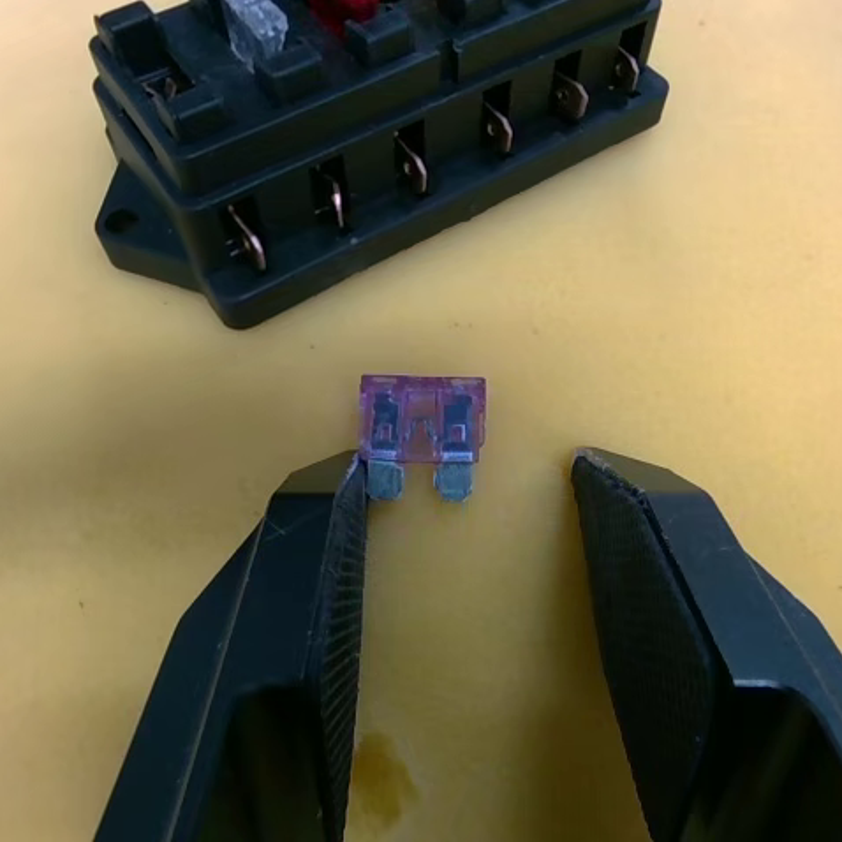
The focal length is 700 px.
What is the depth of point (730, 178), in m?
0.132
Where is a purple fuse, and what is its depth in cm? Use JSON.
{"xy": [423, 421], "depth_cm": 10.4}
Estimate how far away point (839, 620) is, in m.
0.094
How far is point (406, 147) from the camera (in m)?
0.114
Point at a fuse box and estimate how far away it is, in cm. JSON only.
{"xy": [372, 155], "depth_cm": 10.9}
